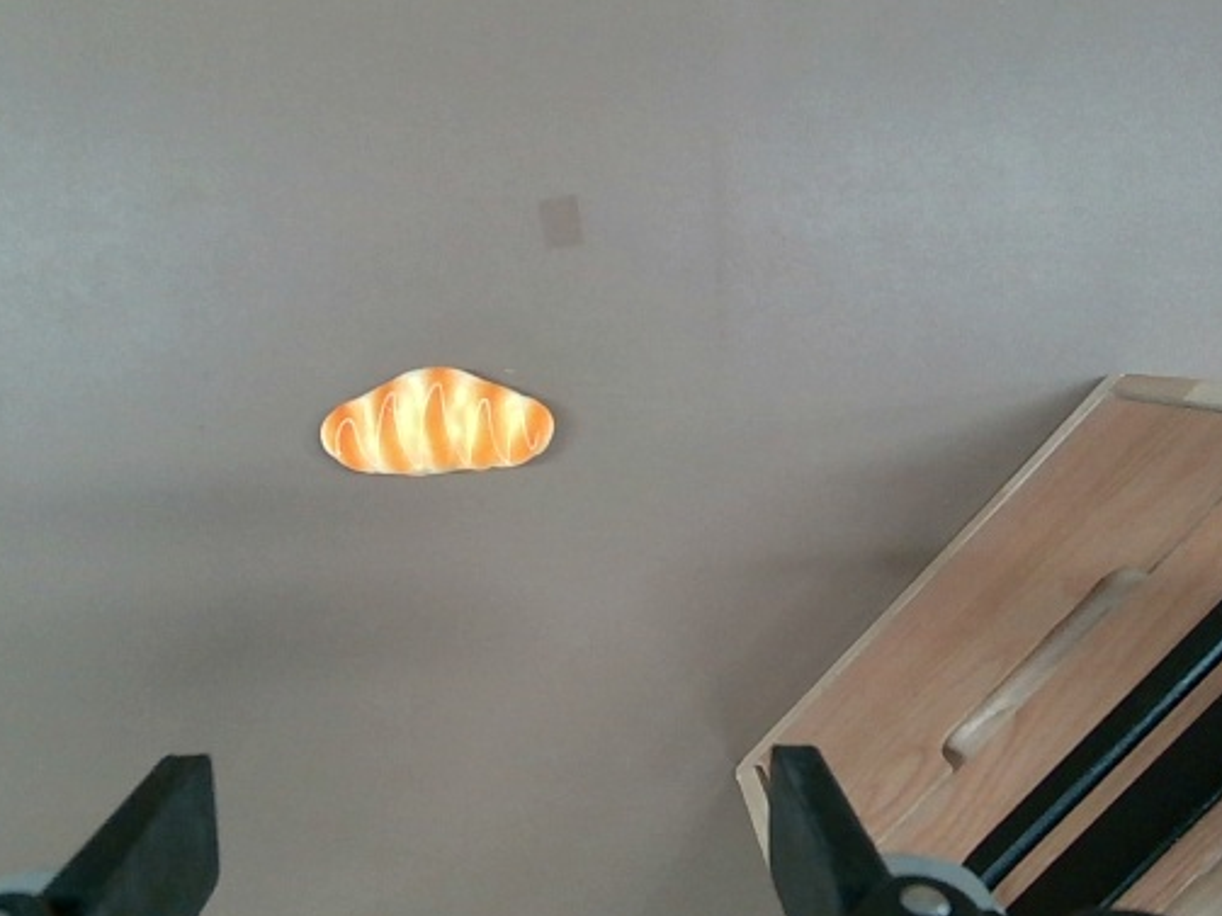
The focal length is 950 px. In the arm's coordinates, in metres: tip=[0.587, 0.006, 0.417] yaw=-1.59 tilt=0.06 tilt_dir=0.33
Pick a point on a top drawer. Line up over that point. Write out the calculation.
Top drawer: at (1087, 528)
Spot straight below the gripper: (545, 438)
Error right in the image ≈ 0.266 m
Error up in the image ≈ -0.036 m
Image right, in the arm's axes = (cos(yaw), sin(yaw)) = (cos(-1.59), sin(-1.59)) = (-0.019, -1.000)
Image up, in the arm's axes = (-sin(yaw), cos(yaw)) = (1.000, -0.019)
Move = error right * image right + error up * image up = 0.266 * (-0.019, -1.000) + (-0.036) * (1.000, -0.019) = (-0.041, -0.265) m
Target = tip + move = (0.587, 0.006) + (-0.041, -0.265) = (0.546, -0.259) m
Length of the move = sqrt((-0.041)^2 + (-0.265)^2) = 0.268 m
Lined up already (within 0.02 m)? 0.268 >= 0.02, so no
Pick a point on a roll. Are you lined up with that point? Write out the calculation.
Roll: at (436, 423)
Spot straight below the gripper: (545, 438)
Error right in the image ≈ -0.060 m
Error up in the image ≈ 0.011 m
Image right, in the arm's axes = (cos(yaw), sin(yaw)) = (cos(-1.59), sin(-1.59)) = (-0.019, -1.000)
Image up, in the arm's axes = (-sin(yaw), cos(yaw)) = (1.000, -0.019)
Move = error right * image right + error up * image up = -0.060 * (-0.019, -1.000) + 0.011 * (1.000, -0.019) = (0.012, 0.060) m
Target = tip + move = (0.587, 0.006) + (0.012, 0.060) = (0.599, 0.066) m
Length of the move = sqrt(0.012^2 + 0.060^2) = 0.061 m
Lined up (within 0.02 m)? 0.061 >= 0.02, so no
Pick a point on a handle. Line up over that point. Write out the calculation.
Handle: at (1194, 734)
Spot straight below the gripper: (545, 438)
Error right in the image ≈ 0.226 m
Error up in the image ≈ -0.075 m
Image right, in the arm's axes = (cos(yaw), sin(yaw)) = (cos(-1.59), sin(-1.59)) = (-0.019, -1.000)
Image up, in the arm's axes = (-sin(yaw), cos(yaw)) = (1.000, -0.019)
Move = error right * image right + error up * image up = 0.226 * (-0.019, -1.000) + (-0.075) * (1.000, -0.019) = (-0.079, -0.225) m
Target = tip + move = (0.587, 0.006) + (-0.079, -0.225) = (0.508, -0.219) m
Length of the move = sqrt((-0.079)^2 + (-0.225)^2) = 0.238 m
Lined up already (within 0.02 m)? 0.238 >= 0.02, so no
